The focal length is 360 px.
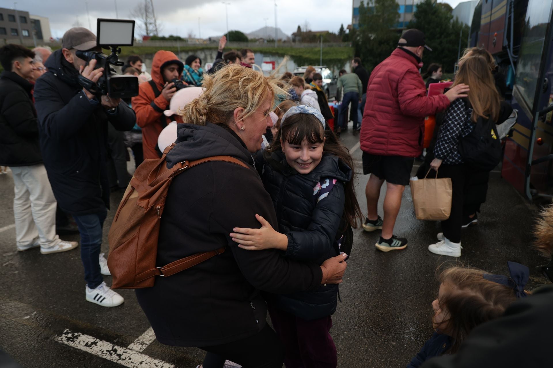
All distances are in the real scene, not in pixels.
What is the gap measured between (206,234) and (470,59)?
3.10 metres

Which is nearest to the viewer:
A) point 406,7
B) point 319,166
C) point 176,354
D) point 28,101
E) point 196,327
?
point 196,327

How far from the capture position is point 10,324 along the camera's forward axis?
294cm

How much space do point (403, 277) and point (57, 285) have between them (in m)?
3.28

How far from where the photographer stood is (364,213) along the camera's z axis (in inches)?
199

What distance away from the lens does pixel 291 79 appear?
5402 millimetres

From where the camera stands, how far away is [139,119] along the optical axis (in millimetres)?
3633

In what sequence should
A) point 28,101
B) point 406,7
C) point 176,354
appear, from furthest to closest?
point 406,7
point 28,101
point 176,354

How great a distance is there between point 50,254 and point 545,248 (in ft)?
14.5

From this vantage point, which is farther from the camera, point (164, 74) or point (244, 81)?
point (164, 74)

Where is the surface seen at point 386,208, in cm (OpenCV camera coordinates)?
(112, 25, 369)

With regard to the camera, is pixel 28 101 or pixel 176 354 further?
pixel 28 101

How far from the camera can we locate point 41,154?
3793 millimetres

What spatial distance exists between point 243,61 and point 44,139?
3.89 m

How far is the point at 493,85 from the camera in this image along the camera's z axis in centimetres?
331

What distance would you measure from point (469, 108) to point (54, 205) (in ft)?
14.2

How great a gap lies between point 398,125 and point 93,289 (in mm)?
3148

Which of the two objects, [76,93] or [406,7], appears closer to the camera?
[76,93]

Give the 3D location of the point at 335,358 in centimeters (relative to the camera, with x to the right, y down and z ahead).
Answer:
(33, 96, 201)

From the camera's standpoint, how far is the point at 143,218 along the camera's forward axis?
1.39 m

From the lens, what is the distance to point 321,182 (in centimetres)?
179

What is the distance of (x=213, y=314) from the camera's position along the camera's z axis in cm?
147

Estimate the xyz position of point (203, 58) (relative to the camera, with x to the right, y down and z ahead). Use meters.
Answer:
(-10.29, -17.67, 51.22)
